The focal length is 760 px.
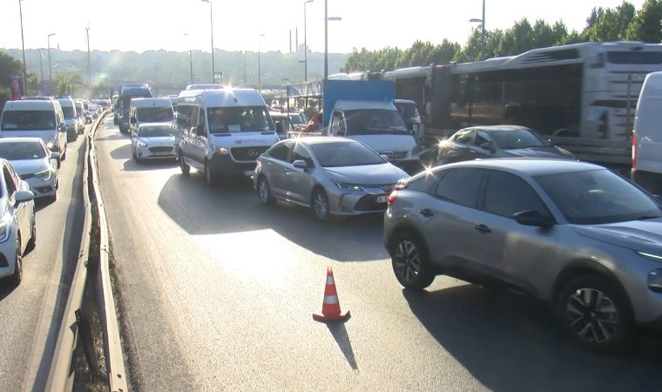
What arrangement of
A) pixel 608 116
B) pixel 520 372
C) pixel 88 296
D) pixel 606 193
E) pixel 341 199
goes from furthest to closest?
1. pixel 608 116
2. pixel 341 199
3. pixel 88 296
4. pixel 606 193
5. pixel 520 372

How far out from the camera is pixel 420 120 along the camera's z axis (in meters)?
25.6

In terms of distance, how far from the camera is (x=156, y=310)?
7.78 metres

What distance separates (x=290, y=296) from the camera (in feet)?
27.1

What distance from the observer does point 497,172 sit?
737cm

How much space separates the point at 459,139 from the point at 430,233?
11.8m

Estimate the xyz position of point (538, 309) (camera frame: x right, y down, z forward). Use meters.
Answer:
(2.02, 1.11, 7.38)

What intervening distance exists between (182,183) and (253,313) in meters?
13.2

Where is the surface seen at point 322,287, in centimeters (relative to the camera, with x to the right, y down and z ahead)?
(-9, 104, 867)

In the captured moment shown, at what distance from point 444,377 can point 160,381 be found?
2147mm

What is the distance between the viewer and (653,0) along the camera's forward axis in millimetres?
40750

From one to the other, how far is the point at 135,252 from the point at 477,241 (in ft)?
18.6

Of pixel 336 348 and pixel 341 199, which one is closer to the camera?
pixel 336 348

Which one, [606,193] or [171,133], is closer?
[606,193]

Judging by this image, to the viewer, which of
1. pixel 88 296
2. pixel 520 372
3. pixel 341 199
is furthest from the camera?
pixel 341 199

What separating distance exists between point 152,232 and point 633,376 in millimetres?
8841

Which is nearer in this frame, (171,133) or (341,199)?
(341,199)

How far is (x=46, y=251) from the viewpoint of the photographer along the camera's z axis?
11.5m

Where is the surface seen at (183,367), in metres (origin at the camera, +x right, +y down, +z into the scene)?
(-1.18, 1.37, 6.06)

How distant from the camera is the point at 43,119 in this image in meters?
27.2

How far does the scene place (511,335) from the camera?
6.61 m

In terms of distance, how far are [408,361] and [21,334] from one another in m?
3.81

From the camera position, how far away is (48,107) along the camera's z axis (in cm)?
2750
